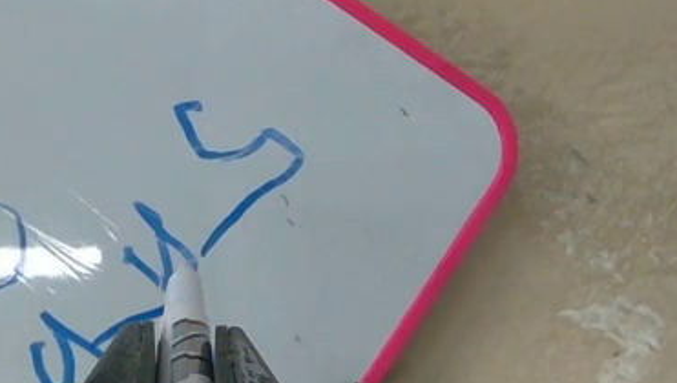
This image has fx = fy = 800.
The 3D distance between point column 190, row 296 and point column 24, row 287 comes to 132 mm.
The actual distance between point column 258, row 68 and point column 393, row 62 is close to 48 mm.
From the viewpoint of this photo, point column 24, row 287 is 259 mm away.
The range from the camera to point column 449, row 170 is 291 mm.
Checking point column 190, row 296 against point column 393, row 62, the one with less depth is point column 190, row 296.
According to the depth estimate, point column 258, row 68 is 277 mm from the camera.
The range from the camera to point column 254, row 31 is 277 mm.
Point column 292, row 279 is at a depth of 279 mm.
